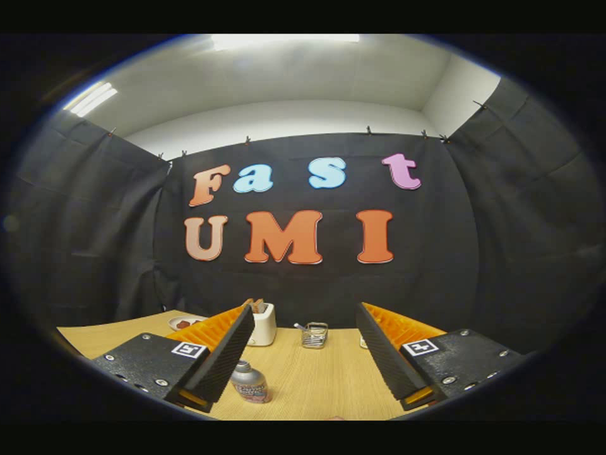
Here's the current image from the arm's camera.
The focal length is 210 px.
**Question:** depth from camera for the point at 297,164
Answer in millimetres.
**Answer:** 979 millimetres

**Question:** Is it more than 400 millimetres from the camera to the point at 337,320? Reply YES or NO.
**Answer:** YES

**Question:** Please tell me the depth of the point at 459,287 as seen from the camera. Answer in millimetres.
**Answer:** 761 millimetres

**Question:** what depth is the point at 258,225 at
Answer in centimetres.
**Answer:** 94.2 centimetres

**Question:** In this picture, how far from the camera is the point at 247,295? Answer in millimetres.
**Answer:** 895 millimetres

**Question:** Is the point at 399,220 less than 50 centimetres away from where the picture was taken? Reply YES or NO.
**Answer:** NO

